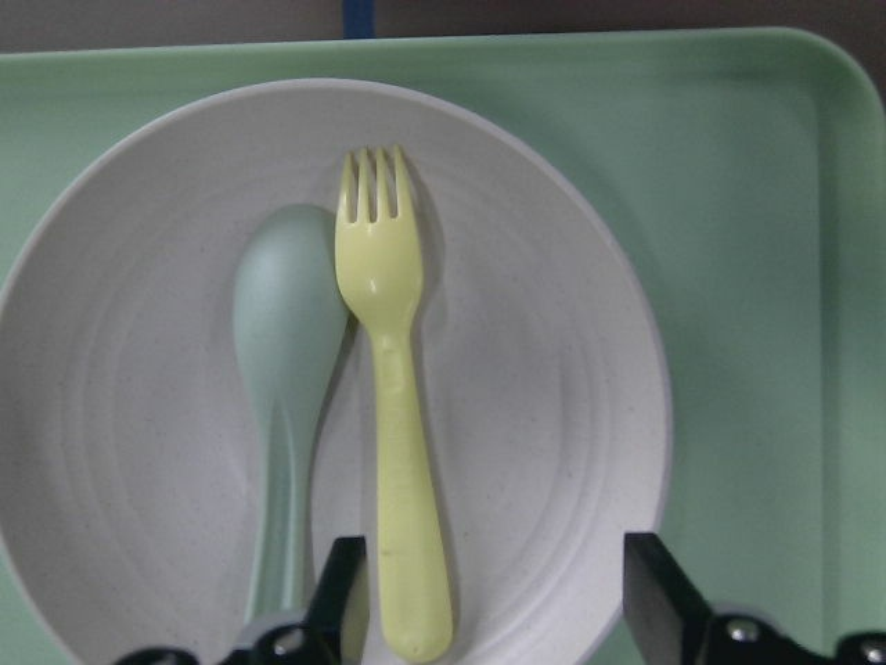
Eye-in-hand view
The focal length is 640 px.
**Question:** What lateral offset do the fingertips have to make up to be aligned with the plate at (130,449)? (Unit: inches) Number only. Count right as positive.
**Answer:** -4.5

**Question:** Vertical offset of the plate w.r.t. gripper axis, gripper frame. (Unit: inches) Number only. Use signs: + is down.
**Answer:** -0.6

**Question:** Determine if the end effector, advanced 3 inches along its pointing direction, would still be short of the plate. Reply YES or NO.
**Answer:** NO

